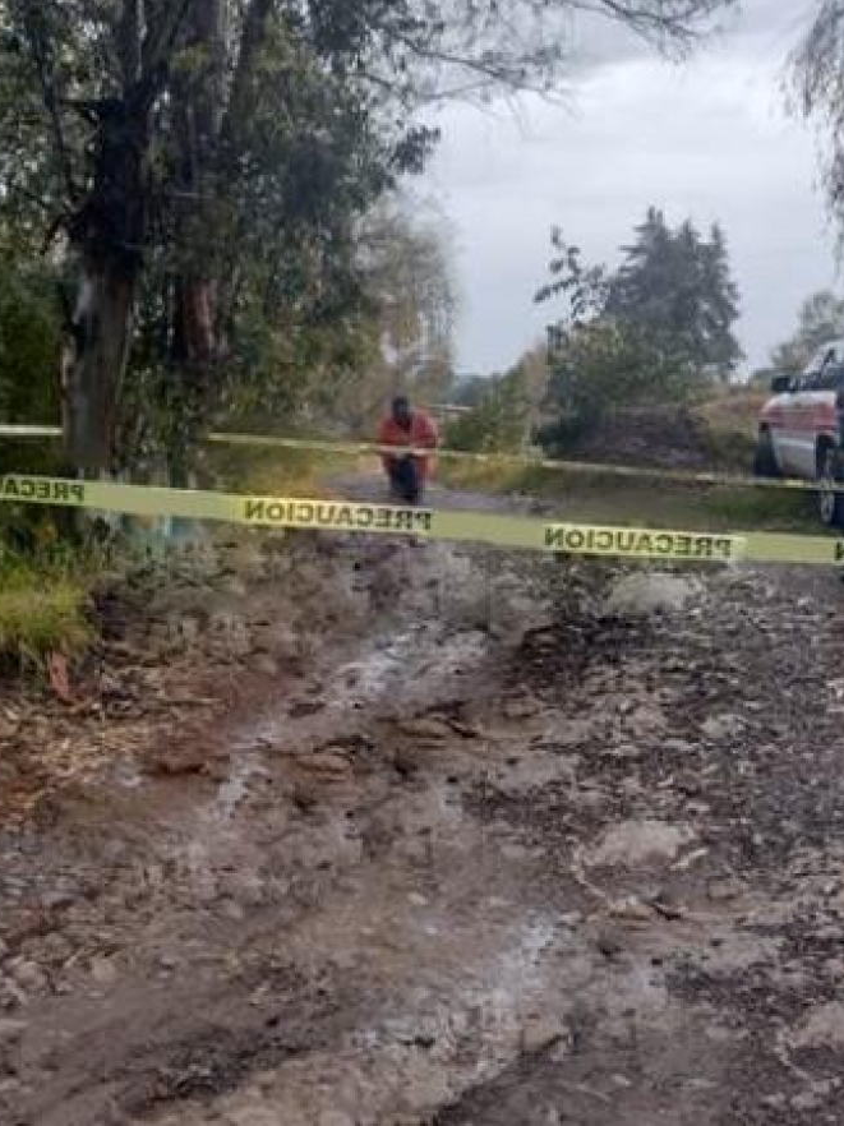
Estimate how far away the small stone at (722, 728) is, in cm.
601.6
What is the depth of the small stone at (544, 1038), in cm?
360.5
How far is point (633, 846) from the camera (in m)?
4.844
